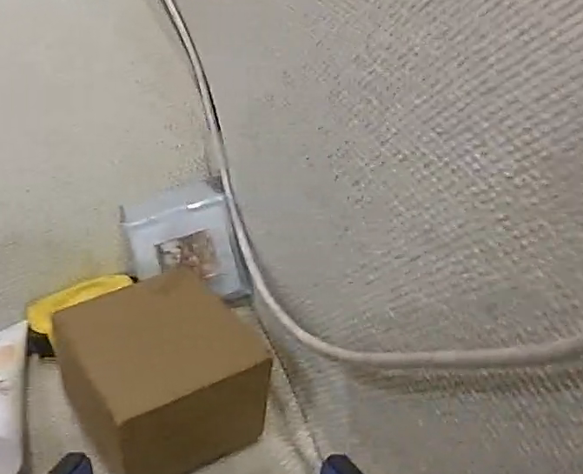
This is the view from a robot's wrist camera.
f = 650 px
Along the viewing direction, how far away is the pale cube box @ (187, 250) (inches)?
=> Its depth is about 9.9 inches.
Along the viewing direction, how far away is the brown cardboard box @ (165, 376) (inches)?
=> Its depth is about 7.9 inches.
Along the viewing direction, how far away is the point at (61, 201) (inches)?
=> Its depth is about 11.0 inches.
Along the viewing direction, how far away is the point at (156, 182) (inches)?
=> Its depth is about 11.4 inches.
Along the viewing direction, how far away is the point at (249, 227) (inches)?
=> Its depth is about 9.5 inches.
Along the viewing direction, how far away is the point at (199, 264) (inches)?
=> Its depth is about 9.8 inches.
